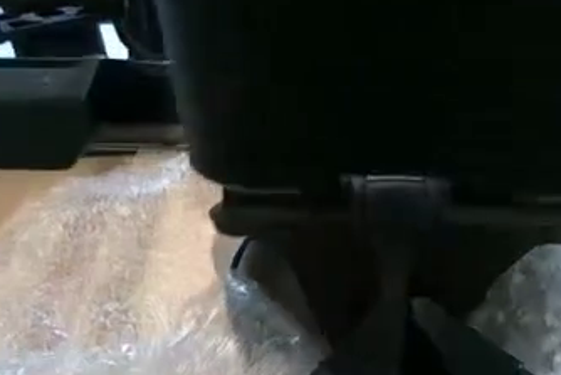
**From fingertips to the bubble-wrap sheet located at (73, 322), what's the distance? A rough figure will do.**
The gap is 202 mm.

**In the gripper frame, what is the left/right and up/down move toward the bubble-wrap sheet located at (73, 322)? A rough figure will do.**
Shift 142 mm to the left and 69 mm down.

